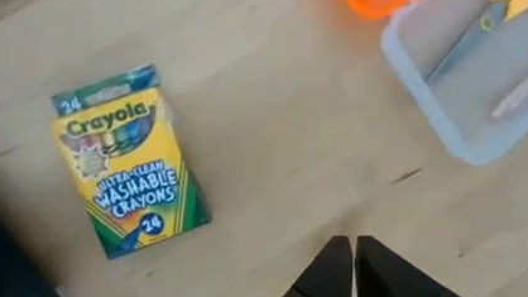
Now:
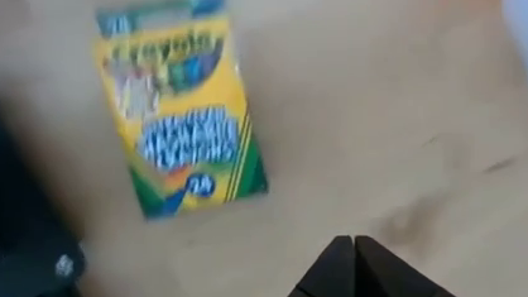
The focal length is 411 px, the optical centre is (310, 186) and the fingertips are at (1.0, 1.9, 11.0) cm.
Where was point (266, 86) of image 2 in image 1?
[198, 137]
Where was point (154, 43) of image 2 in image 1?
[100, 116]
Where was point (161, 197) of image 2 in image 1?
[119, 238]
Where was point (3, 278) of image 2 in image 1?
out of view
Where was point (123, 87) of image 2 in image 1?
[78, 154]
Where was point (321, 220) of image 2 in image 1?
[261, 239]
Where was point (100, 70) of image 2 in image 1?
[58, 142]
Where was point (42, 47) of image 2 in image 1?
[8, 128]
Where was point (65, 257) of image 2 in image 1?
out of view
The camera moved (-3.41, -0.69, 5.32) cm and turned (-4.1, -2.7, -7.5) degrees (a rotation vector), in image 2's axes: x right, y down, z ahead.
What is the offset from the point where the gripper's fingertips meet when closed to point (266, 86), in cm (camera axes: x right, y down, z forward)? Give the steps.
Match in image 1: (198, 137)
Lens distortion: small
Corrected for the turn = (198, 137) rotated by (4.1, 2.7, 7.5) degrees = (227, 95)
Disparity in x = 227 - 266 = -39 px
Pixels from centre = 227 - 310 = -83 px
Depth = (focal length × move right - pixels from centre × move ahead) / disparity = (411 × (-3.41) - (-83) × 5.32) / (-39) = (-1401.51 - (-441.56)) / (-39) = -959.95 / (-39) = 24.6 cm
Right of the camera = (x - centre x) × depth / focal length = (266 - 310) × 24.6 / 411 = -2.6 cm
Down from the camera = (y - centre y) × depth / focal length = (86 - 186) × 24.6 / 411 = -6.0 cm
From the fingertips = (right, down, depth) - fingertips = (-2.6, -6.0, 24.6) - (1.0, 1.9, 11.0) = (-3.6, -7.9, 13.6) cm
Would the fingertips close on that exact spot? no
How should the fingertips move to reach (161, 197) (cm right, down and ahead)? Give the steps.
Match in image 1: (119, 238)
Lens distortion: small, but the shift is too small to rely on once the turn is undone
Estimated depth ≈ 21.7 cm
Right of the camera = (x - centre x) × depth / focal length = (161 - 310) × 21.7 / 411 = -7.9 cm
Down from the camera = (y - centre y) × depth / focal length = (197 - 186) × 21.7 / 411 = 0.6 cm
From the fingertips = (right, down, depth) - fingertips = (-7.9, 0.6, 21.7) - (1.0, 1.9, 11.0) = (-8.9, -1.3, 10.7) cm
Would the fingertips close on that exact spot? no
